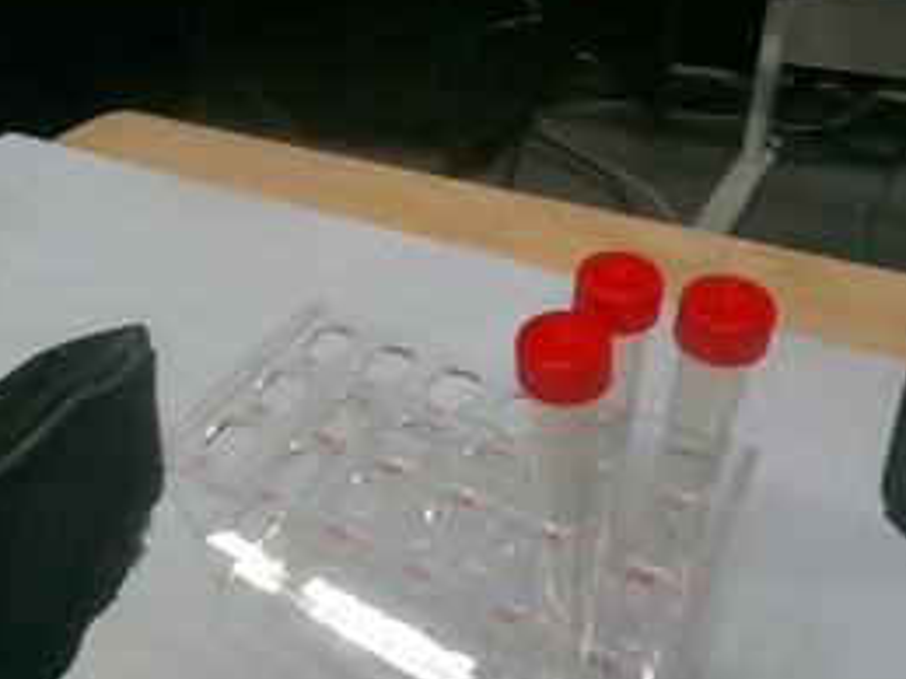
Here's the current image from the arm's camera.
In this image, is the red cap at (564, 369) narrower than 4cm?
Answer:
yes
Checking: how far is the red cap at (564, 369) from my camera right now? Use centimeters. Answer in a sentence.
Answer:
The red cap at (564, 369) is at a depth of 15.7cm.
